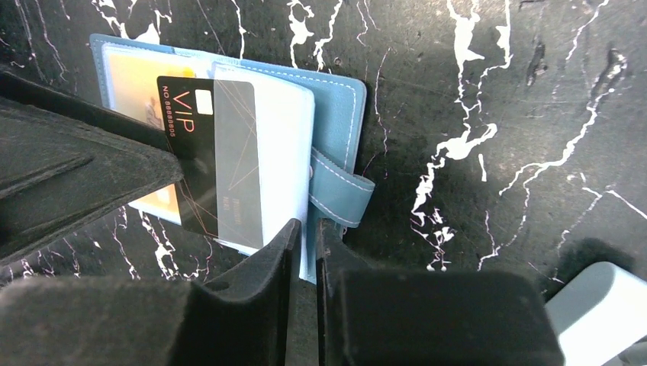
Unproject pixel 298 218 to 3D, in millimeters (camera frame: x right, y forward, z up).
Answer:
(-12, 159, -15)

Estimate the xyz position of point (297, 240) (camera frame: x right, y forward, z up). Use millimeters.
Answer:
(-11, 136, -22)

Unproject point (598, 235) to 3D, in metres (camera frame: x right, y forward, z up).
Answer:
(0.103, 0.122, -0.019)

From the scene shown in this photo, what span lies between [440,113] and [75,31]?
0.679 feet

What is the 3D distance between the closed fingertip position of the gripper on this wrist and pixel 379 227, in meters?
0.04

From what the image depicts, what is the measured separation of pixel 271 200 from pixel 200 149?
4.4 cm

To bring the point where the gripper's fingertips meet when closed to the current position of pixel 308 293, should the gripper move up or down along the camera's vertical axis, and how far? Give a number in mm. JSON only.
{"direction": "down", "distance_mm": 44}

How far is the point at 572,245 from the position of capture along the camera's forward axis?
0.13 m

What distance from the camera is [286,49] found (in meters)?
0.14

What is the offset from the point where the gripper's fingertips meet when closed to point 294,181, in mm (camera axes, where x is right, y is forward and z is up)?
(-6, 3, 20)

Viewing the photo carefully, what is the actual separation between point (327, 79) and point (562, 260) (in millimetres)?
120

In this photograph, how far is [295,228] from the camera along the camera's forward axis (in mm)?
134

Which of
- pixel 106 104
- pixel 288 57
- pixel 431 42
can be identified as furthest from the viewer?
pixel 106 104

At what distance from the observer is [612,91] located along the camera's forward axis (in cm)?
10.6

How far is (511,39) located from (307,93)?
7.6 cm

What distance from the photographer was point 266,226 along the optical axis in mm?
167

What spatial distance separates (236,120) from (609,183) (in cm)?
14.7

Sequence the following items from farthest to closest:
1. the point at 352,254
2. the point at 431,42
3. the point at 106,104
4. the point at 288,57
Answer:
the point at 106,104 > the point at 288,57 > the point at 431,42 > the point at 352,254

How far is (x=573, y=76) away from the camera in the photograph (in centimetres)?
10.9

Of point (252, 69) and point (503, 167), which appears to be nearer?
point (503, 167)

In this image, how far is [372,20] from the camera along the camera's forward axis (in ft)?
0.41

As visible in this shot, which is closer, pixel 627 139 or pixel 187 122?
pixel 627 139

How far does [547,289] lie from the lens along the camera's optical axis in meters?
0.14

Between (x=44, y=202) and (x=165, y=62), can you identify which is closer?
(x=44, y=202)

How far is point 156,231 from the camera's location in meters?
0.23

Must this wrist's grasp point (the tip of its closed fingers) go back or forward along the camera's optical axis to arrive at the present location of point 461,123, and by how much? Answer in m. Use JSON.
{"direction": "back", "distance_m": 0.022}

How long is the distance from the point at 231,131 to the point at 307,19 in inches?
2.32
